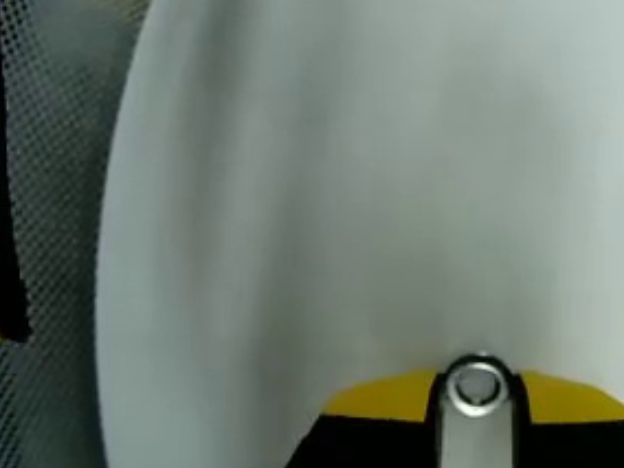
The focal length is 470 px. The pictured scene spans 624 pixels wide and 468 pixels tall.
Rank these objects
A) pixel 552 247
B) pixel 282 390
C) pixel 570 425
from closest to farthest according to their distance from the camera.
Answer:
pixel 570 425, pixel 552 247, pixel 282 390

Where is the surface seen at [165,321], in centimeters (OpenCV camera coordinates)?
(-5.1, 3.0, 15.2)

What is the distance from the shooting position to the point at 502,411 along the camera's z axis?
118mm

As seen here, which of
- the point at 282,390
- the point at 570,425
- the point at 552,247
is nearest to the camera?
the point at 570,425

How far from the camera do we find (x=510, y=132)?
12.0 cm

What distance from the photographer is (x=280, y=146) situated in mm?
141

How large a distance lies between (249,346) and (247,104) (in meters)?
0.075

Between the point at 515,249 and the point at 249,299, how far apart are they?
0.262 ft

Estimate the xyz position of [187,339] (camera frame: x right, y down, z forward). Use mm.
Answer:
(-43, 35, 149)

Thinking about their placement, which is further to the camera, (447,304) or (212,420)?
(212,420)

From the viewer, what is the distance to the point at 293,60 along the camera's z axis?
142 millimetres

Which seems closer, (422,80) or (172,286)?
(422,80)

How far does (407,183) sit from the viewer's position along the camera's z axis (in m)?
0.129

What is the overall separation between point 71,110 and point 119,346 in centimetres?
10.3

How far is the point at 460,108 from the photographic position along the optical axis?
0.125 meters

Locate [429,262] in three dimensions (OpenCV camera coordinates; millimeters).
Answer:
(32, 8, 126)

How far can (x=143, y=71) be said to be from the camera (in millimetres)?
161

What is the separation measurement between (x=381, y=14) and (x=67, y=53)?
150mm

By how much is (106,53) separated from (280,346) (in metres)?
0.158

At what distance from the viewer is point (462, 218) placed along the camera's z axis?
0.123 metres

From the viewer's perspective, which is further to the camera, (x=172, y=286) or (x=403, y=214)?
(x=172, y=286)

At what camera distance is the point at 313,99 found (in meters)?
0.139

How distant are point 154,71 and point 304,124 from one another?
66 millimetres
